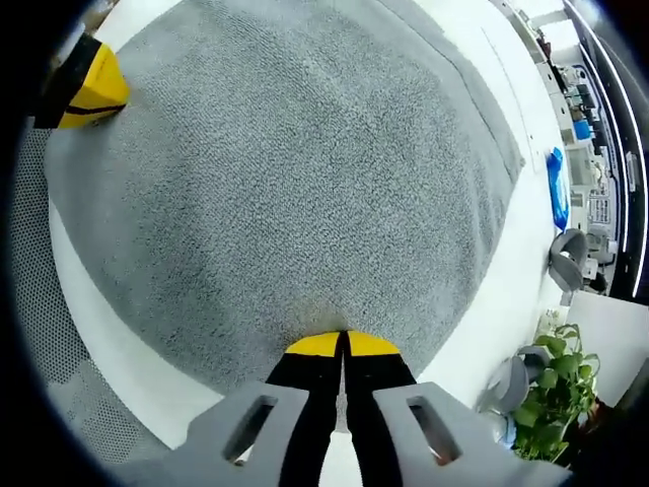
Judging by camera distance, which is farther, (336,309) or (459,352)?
(459,352)

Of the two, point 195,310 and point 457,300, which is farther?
point 457,300

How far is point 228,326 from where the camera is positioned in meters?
0.094

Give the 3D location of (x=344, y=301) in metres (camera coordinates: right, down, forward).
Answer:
(0.004, 0.036, 0.115)

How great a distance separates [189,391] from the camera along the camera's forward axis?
3.41 inches

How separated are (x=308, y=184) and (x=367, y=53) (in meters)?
0.104

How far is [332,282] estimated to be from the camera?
0.367 feet

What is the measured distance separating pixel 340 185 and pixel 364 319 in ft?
0.257

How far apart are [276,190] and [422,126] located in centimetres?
10.5

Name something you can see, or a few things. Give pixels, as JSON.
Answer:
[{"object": "leafy green potted plant", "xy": [553, 401]}]

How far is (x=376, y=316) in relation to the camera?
4.90 inches

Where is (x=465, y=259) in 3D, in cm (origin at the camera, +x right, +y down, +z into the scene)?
(10.5, 1.8, 15.0)

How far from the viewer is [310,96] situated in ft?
0.318

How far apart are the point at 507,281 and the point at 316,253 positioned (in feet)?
0.782

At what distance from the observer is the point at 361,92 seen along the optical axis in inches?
4.21

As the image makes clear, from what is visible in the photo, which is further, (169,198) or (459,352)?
(459,352)

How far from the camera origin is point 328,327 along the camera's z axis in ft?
0.372

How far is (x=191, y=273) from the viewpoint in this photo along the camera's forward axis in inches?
3.38
